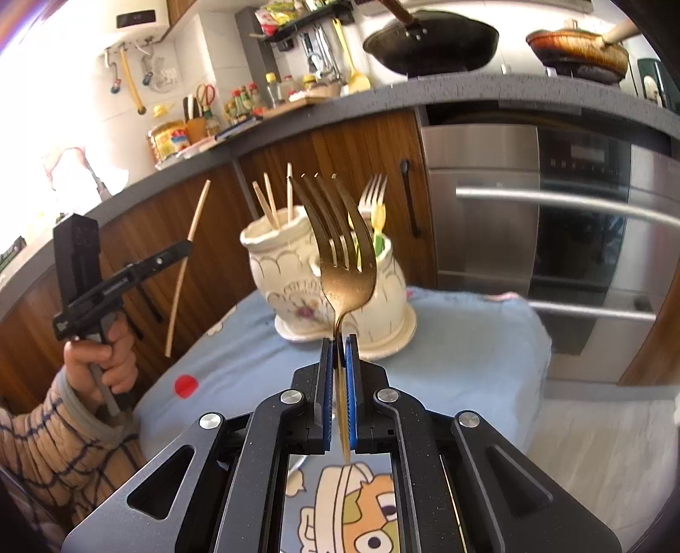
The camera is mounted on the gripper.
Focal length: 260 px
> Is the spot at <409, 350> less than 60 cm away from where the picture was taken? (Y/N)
Y
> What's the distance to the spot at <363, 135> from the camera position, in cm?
Depth: 42.1 cm.
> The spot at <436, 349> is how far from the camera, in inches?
Close to 10.3 in.
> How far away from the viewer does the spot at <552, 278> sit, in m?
I'd estimate 0.383 m.
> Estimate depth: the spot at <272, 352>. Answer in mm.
322 mm, roughly.
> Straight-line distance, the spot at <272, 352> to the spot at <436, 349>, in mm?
About 201 mm.
